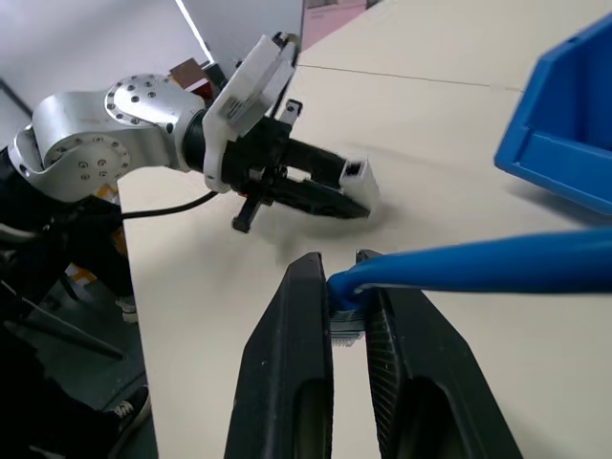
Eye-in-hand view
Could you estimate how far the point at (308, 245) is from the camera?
Approximately 292 millimeters.
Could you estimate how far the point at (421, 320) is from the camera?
Approximately 68 millimeters.
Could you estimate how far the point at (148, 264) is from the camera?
Approximately 378 millimeters.
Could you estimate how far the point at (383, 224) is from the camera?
Approximately 272 millimeters.
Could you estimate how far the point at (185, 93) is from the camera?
Approximately 291 millimeters.
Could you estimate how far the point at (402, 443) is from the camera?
Approximately 65 millimeters.
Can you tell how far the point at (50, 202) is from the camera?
Approximately 286 millimeters.
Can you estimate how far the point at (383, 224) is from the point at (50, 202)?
Approximately 253 millimeters.
